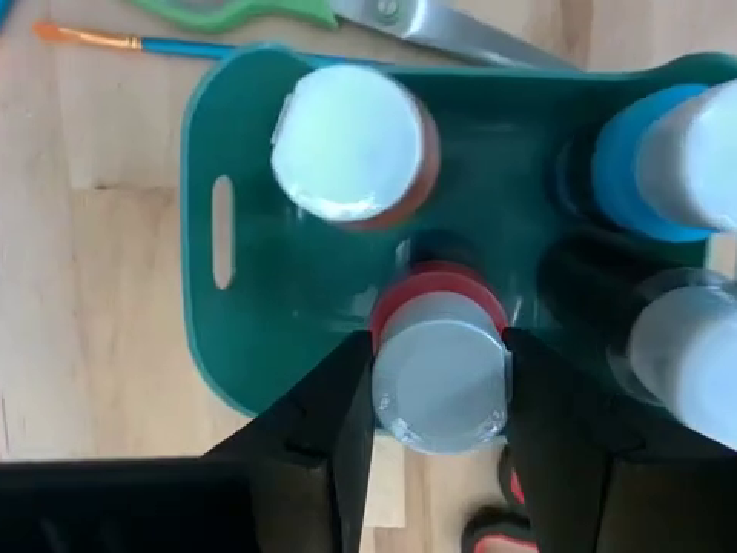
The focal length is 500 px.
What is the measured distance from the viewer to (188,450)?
0.21 meters

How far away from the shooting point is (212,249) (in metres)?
0.16

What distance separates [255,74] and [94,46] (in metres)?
0.10

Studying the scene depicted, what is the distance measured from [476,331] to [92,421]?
0.20 m

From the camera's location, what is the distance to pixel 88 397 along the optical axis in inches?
8.50

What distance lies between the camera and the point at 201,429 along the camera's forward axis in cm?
21.2

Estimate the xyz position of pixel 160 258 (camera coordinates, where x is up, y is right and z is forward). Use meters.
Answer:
(0.007, -0.082, 0.202)

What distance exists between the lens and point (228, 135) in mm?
143

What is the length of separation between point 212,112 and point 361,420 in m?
0.09

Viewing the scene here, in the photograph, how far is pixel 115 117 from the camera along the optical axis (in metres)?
0.20

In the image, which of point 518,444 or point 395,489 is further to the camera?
point 395,489

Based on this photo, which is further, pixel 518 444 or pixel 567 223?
pixel 567 223

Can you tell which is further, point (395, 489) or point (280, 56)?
point (395, 489)

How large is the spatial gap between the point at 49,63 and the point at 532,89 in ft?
0.59

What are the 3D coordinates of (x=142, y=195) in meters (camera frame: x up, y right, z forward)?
(0.032, -0.088, 0.199)

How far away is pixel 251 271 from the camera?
0.17 metres

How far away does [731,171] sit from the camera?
78mm
